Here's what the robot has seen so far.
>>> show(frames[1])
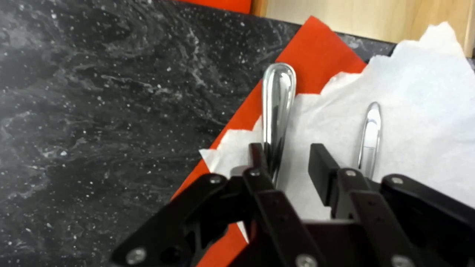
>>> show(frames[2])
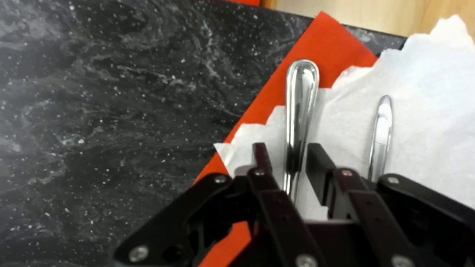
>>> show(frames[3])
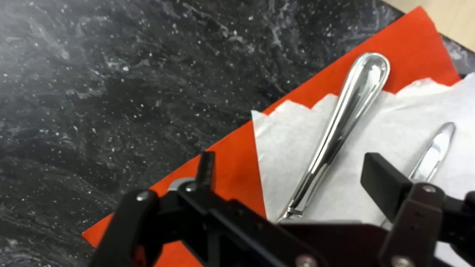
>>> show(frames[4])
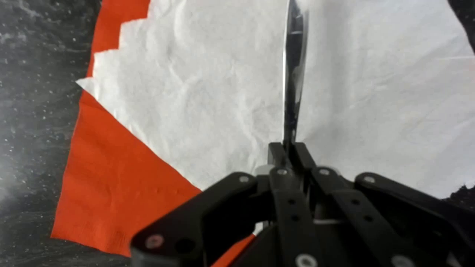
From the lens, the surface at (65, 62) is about 169mm away.
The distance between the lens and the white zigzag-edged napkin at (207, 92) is 176mm.
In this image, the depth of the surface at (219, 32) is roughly 161mm.
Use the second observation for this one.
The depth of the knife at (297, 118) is 174mm.
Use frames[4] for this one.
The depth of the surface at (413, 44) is 164mm.
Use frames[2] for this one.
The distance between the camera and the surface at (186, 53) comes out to 173mm.
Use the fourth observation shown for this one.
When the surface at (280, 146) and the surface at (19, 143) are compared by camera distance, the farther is the surface at (19, 143).
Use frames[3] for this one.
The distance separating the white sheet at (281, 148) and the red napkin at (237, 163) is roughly 29mm.
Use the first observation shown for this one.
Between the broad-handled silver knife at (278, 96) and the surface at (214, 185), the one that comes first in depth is the surface at (214, 185).
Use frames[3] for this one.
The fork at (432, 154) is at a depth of 168mm.
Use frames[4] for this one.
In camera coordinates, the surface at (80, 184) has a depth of 205mm.
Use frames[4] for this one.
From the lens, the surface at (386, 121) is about 185mm away.
